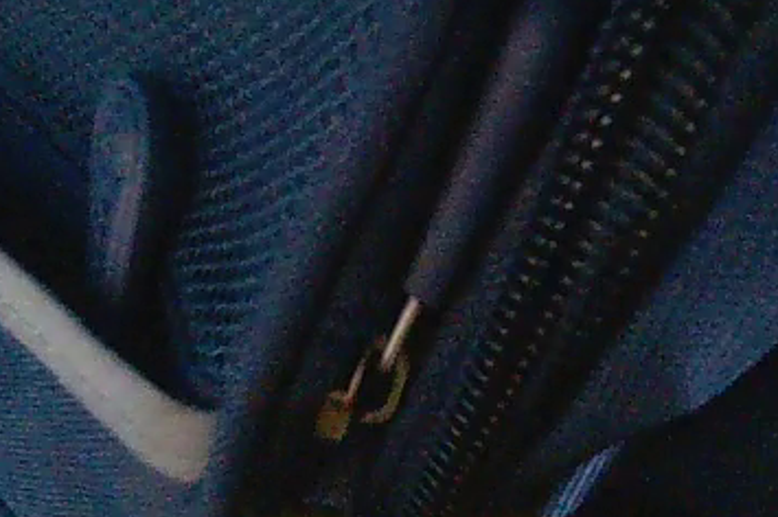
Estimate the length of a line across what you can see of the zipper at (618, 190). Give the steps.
True size ~ 1.1 cm
Edge pixels: (555, 158), (682, 223)
Size in the image = sqrt((682 - 555)**2 + (223 - 158)**2) = 143 px
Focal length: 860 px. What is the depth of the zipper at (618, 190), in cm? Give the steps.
Depth = focal length * true size / size in the image = 860 * 1.1 / 143 = 6.6 cm
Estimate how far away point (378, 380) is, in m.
0.080
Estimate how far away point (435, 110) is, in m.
0.071
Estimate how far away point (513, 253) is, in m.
0.070
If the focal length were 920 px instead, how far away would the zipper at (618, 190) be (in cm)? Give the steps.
Depth = focal length * true size / size in the image = 920 * 1.1 / 143 = 7.1 cm
